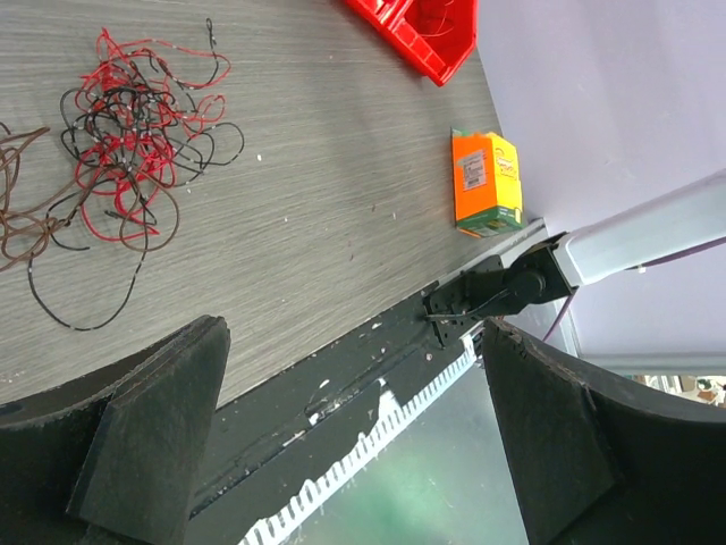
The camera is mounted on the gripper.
camera to the point at (x=701, y=325) distance pls
A rough figure will do. Reply in plain English.

The depth is 71 cm.

Tell me how far into the scene the point at (x=135, y=453) sits, measured from the camera. A rough figure will do. Reply in plain English.

The depth is 9 cm.

How far from the point at (x=135, y=167) is the point at (x=650, y=30)? A rough figure will do. Reply in plain English.

My estimate is 71 cm.

Is the separation between the point at (x=636, y=139) and the camera under 90 cm? Reply YES or NO.

YES

How far is the point at (x=636, y=139) from the point at (x=321, y=494)? A rough figure will do. Reply in plain English.

I get 69 cm.

So how far away from us is the point at (x=312, y=235) in this picture? A rough figure will do. Reply in plain English.

Maybe 45 cm.

